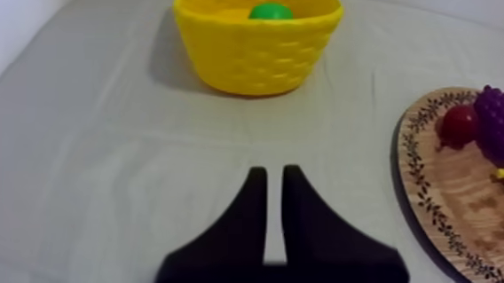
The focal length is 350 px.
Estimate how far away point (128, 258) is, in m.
0.275
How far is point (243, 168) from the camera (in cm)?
36.2
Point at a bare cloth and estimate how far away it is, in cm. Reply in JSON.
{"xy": [105, 145], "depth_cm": 36.7}
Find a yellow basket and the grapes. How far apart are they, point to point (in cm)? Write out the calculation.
Yellow basket: at (255, 46), depth ≈ 36.0 cm
Grapes: at (500, 122), depth ≈ 37.6 cm
Gap in the image plane ≈ 32.7 cm
Depth gap = 37.6 - 36.0 = 1.6 cm
Distance = √(gap in the image plane² + depth gap²) = √(32.7² + 1.6²) = 32.7 cm
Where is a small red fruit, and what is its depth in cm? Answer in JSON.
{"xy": [460, 124], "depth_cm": 37.7}
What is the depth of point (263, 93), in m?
0.426
